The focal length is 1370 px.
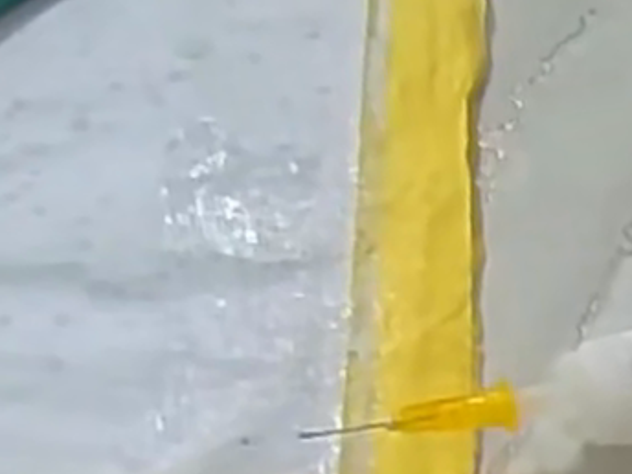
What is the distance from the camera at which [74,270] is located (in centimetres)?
22.6

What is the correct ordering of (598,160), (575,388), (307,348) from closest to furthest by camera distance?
(575,388) → (307,348) → (598,160)

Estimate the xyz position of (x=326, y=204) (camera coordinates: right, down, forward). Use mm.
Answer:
(2, -5, 232)

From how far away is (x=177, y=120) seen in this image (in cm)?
24.3

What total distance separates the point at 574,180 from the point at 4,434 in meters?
0.104

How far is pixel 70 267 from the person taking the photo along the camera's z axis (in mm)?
226

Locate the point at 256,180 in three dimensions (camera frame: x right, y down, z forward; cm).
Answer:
(-1.0, -1.0, 23.6)

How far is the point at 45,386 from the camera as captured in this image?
0.215 m

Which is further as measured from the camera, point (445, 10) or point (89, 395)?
point (445, 10)

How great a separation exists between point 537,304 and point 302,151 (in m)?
0.049

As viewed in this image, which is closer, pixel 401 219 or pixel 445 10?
pixel 401 219

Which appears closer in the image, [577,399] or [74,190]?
[577,399]

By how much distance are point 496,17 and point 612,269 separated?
0.058 m

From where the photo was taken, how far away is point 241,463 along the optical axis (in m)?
0.205

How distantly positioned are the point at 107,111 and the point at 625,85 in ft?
0.309

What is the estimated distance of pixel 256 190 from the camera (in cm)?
23.4

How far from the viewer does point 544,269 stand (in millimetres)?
226

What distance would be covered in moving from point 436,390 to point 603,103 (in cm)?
6.9

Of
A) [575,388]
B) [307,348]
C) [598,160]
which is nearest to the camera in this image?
[575,388]

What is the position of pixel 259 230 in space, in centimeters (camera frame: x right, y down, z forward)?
(-0.9, -0.1, 23.0)

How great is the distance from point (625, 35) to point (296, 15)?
6.2cm

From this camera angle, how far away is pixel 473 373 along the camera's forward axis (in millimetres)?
213

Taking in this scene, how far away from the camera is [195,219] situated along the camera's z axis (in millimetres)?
231
